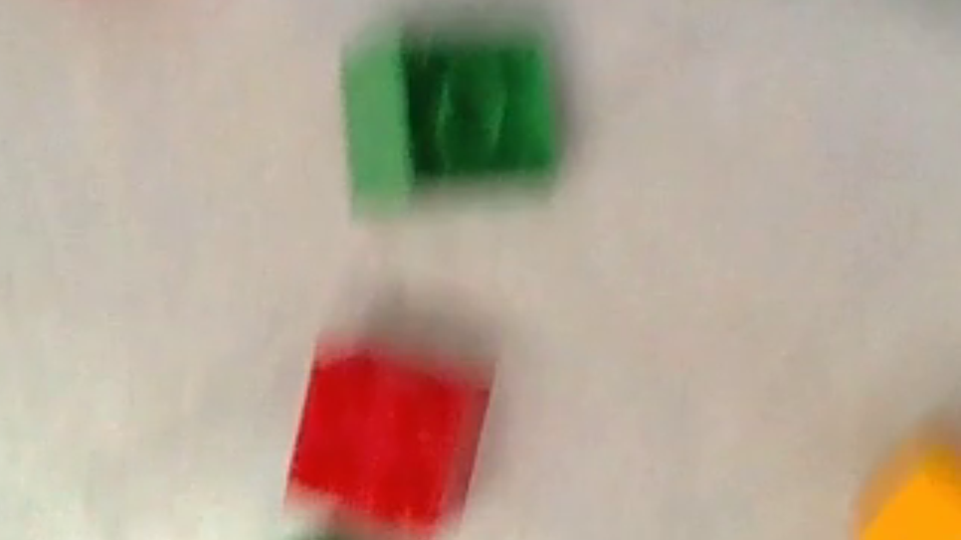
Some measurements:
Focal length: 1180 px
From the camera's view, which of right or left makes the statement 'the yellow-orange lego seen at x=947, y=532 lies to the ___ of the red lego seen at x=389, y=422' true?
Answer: right
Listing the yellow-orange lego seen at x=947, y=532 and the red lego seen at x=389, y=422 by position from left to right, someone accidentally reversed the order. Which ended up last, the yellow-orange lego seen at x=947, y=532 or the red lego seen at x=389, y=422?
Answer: the red lego
